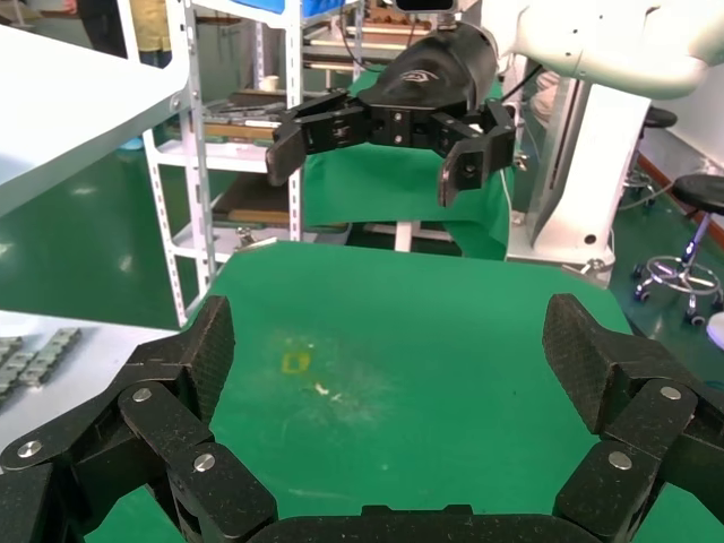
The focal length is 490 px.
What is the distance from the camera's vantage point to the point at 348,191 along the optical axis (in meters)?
1.204

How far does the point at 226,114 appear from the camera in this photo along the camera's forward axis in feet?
4.521

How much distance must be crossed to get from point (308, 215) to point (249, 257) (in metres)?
0.530

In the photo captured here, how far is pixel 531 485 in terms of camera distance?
0.438 m

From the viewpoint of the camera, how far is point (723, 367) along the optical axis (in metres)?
1.657

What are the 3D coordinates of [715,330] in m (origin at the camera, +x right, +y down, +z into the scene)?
(1.265, 0.213, 1.769)

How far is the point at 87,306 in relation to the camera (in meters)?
1.681

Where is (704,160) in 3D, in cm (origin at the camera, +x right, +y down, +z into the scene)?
(168.0, -54.8, 243.7)

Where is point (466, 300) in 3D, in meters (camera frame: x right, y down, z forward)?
(0.141, 0.039, 0.669)

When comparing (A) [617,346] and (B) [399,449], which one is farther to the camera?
(B) [399,449]

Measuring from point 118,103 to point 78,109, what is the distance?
36 millimetres

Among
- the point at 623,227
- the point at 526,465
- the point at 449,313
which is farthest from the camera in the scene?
the point at 623,227

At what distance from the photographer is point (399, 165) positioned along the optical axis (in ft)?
3.846

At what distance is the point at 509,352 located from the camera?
58.5 cm

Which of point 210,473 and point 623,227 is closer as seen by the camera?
point 210,473

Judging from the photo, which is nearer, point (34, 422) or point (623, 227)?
point (34, 422)

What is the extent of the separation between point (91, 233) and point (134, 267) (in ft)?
1.160

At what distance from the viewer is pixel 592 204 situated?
1524mm

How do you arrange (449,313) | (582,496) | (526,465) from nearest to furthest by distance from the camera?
(582,496)
(526,465)
(449,313)

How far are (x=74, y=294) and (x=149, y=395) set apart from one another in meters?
1.899

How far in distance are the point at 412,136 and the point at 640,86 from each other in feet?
1.030

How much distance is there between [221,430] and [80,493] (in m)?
0.392

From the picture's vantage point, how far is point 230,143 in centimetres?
133.0
